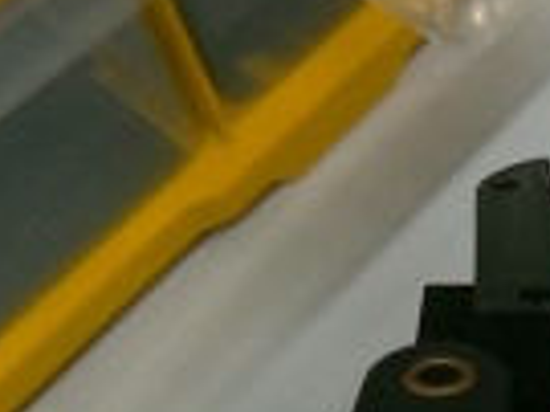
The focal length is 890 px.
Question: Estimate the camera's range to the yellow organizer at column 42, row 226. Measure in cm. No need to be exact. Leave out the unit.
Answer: 24

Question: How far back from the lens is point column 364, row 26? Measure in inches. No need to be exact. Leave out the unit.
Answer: 11

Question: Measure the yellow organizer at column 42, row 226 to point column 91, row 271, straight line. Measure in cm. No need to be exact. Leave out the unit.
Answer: 2

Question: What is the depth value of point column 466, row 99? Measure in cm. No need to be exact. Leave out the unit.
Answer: 29

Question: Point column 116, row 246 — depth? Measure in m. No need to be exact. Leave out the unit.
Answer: 0.26

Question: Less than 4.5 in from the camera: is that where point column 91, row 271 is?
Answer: No

